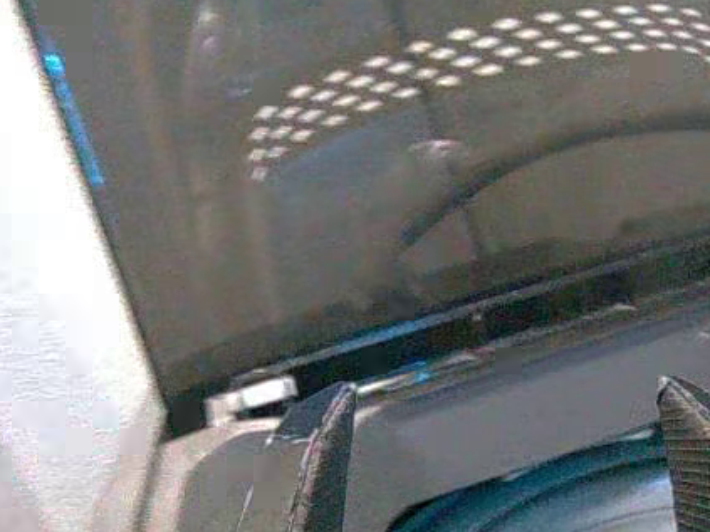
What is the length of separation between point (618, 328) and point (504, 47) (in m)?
0.157

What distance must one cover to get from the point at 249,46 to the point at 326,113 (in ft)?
0.149

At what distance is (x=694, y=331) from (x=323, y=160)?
0.712 ft

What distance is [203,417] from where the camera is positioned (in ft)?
1.154

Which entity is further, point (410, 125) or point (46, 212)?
point (46, 212)

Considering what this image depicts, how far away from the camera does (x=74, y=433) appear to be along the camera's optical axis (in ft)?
1.674

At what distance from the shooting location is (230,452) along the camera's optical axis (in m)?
0.304

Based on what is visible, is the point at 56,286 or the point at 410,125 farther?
the point at 56,286

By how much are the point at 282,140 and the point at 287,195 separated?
0.086 ft

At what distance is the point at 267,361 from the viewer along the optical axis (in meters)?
0.357

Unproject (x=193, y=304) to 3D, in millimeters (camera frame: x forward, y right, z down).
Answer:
(342, -78, 19)

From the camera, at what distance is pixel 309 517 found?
79 millimetres

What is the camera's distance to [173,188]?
1.091 ft

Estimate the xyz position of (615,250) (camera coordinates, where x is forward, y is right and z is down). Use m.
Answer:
(0.379, 0.148, -0.009)

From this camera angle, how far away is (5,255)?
0.488 metres

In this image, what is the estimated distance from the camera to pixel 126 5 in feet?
1.061

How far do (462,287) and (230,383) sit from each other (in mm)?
131

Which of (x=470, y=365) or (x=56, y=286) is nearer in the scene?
(x=470, y=365)

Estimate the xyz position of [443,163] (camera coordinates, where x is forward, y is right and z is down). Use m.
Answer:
(0.352, 0.046, -0.052)

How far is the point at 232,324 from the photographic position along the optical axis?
13.68 inches

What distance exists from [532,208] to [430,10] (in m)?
0.113
